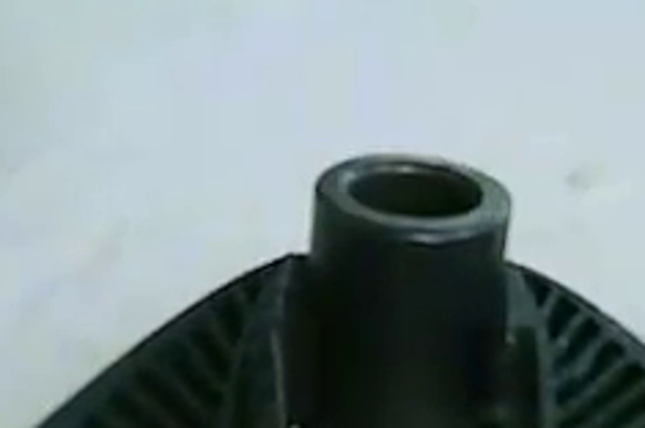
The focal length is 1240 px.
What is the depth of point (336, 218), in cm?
10.9
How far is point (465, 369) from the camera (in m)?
0.11
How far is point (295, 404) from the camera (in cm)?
11.6
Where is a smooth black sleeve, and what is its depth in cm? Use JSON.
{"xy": [393, 366], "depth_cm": 11.0}
